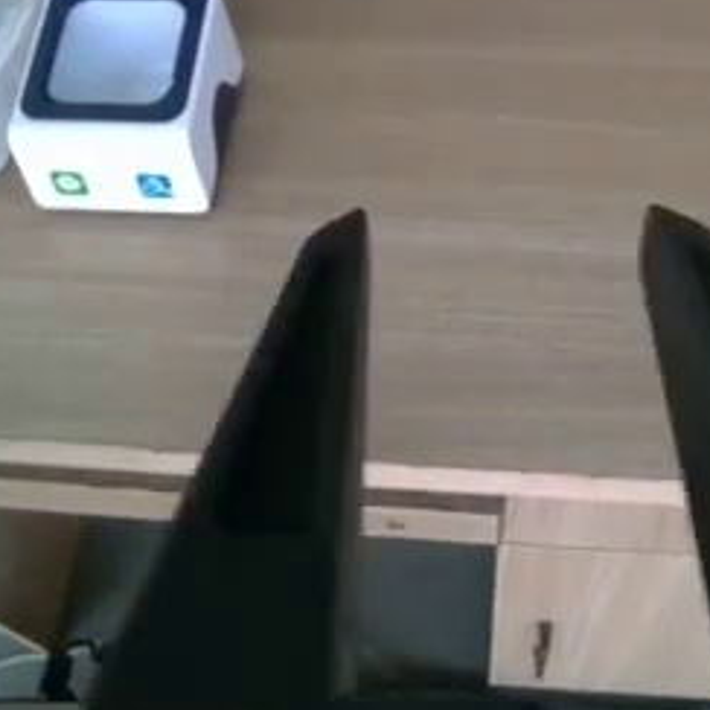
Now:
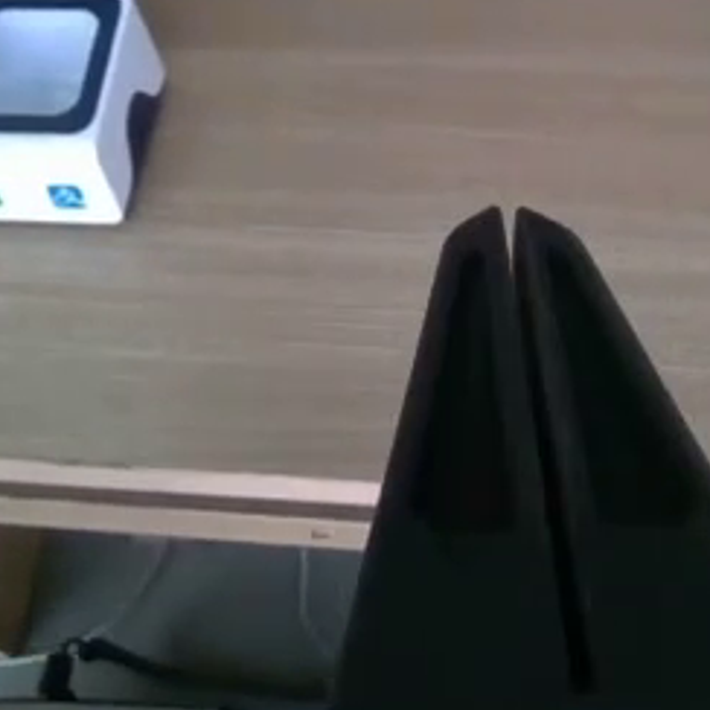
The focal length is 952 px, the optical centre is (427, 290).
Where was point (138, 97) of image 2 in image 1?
[222, 87]
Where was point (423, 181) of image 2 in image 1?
[505, 172]
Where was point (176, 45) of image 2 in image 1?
[253, 35]
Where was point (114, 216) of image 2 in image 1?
[201, 206]
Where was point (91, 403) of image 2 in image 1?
[185, 390]
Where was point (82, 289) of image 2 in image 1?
[170, 278]
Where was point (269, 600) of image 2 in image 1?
hidden
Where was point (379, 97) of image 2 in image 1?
[457, 89]
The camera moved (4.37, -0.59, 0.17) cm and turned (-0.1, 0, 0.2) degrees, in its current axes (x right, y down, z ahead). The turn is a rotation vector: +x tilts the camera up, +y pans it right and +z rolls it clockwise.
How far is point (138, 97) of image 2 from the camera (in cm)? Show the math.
In image 1: (222, 87)
Lens distortion: small
With the camera's turn undone = (222, 87) rotated by (0.1, 0, -0.2) degrees = (221, 86)
Parallax in x = 221 - 138 = 83 px
Pixels from centre = 221 - 427 = -206 px
Depth = (focal length · move right - pixels from centre · move ahead) / parallax = (952 · 4.37 - (-206) · 0.17) / 83 = (4160.24 - (-35.02)) / 83 = 4195.26 / 83 = 50.5 cm
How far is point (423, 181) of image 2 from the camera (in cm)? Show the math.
In image 1: (505, 172)
Lens distortion: small
With the camera's turn undone = (505, 172) rotated by (0.1, 0, -0.2) degrees = (505, 170)
Parallax in x = 505 - 423 = 82 px
Pixels from centre = 505 - 427 = 78 px
Depth = (focal length · move right - pixels from centre · move ahead) / parallax = (952 · 4.37 - 78 · 0.17) / 82 = (4160.24 - 13.26) / 82 = 4146.98 / 82 = 50.6 cm
